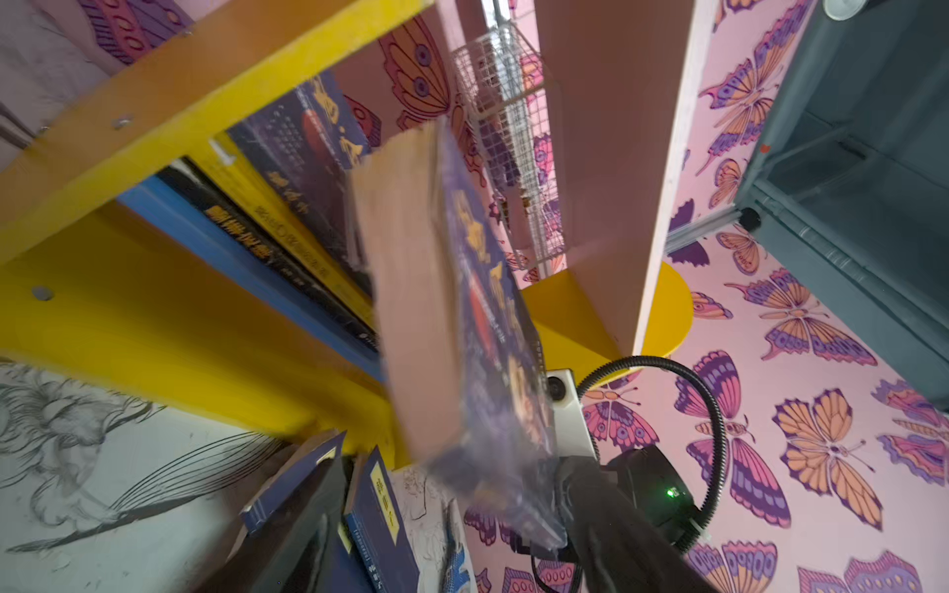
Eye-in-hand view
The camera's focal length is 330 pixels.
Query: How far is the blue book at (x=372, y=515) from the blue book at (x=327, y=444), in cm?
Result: Somewhere around 10.1 cm.
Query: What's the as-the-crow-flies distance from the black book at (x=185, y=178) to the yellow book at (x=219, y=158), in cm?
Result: It's about 1.8 cm.
